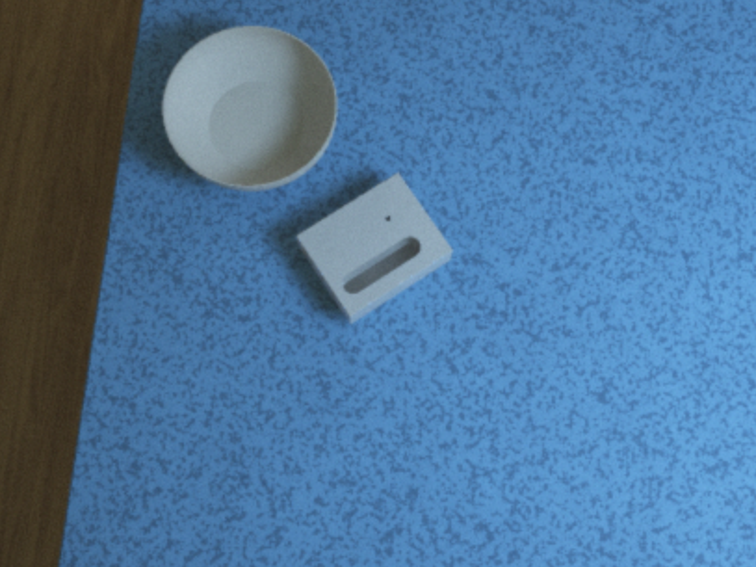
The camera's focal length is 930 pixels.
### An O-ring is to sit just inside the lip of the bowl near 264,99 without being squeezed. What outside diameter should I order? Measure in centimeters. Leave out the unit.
12

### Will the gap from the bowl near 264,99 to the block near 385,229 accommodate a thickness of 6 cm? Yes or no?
No

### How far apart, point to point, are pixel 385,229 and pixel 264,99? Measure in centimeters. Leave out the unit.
14

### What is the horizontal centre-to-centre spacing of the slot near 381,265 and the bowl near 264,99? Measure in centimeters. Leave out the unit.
14

